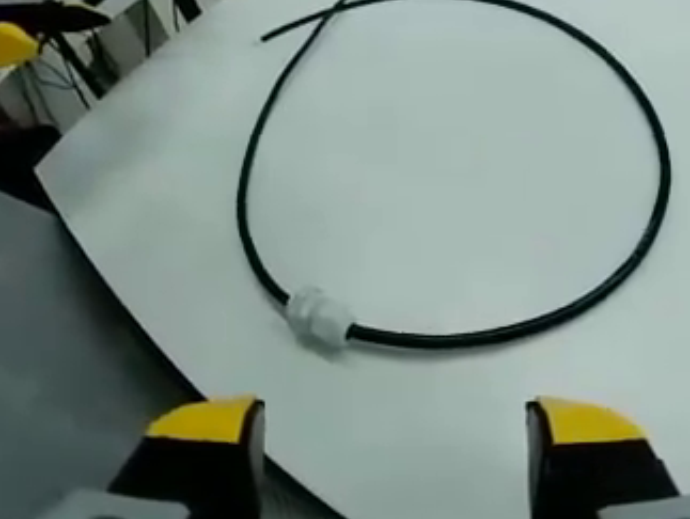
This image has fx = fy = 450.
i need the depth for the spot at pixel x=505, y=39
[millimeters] Approximately 296 mm.
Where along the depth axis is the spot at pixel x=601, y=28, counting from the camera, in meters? Approximately 0.268 m.
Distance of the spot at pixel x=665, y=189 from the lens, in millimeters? Approximately 178 mm.
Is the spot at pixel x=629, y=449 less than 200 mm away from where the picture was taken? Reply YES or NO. YES.
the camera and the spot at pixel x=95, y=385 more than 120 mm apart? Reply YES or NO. YES.
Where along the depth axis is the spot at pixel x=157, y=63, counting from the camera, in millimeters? Approximately 530 mm.
